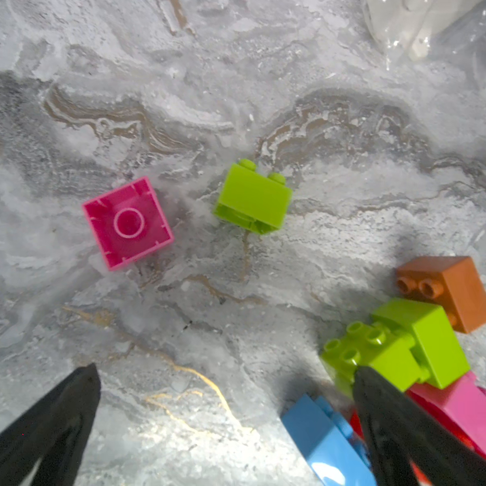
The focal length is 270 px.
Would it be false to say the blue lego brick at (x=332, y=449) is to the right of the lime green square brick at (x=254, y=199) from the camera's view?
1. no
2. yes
1

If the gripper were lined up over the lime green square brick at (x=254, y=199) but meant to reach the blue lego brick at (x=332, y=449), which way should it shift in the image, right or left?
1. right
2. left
1

